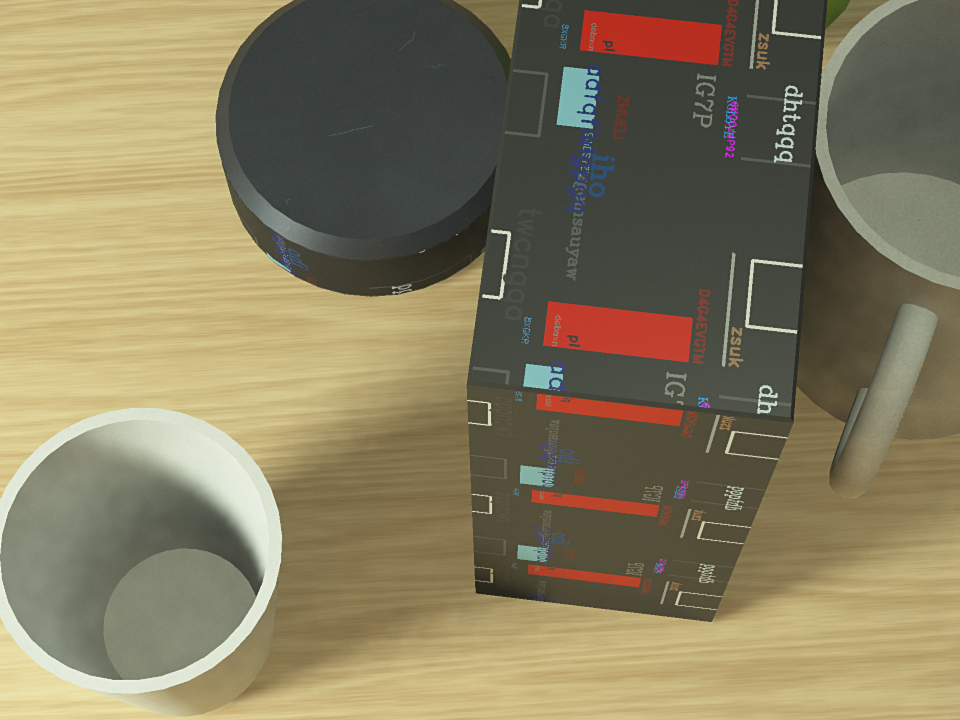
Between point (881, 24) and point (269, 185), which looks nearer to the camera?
point (881, 24)

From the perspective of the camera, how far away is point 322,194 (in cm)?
57.3

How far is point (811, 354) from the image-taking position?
22.26 inches

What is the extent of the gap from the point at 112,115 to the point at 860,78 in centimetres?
21.9

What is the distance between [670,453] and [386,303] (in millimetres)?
179

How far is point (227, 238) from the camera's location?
60.7 cm

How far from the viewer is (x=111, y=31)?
2.069ft

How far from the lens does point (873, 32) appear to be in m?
0.51

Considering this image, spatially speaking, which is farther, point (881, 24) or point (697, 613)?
point (697, 613)

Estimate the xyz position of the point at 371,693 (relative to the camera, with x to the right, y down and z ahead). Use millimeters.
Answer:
(-29, 88, 562)

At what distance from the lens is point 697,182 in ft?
1.40

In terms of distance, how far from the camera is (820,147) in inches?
19.60

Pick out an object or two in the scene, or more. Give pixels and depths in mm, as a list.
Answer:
- cup (142, 560): 571 mm
- can (365, 140): 579 mm

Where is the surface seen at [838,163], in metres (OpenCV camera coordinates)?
(0.099, -0.054, 0.588)

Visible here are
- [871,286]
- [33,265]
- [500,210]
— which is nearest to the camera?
[500,210]

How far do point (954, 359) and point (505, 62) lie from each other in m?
0.15

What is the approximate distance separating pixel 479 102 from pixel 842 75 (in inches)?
4.28

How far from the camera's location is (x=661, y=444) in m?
0.43
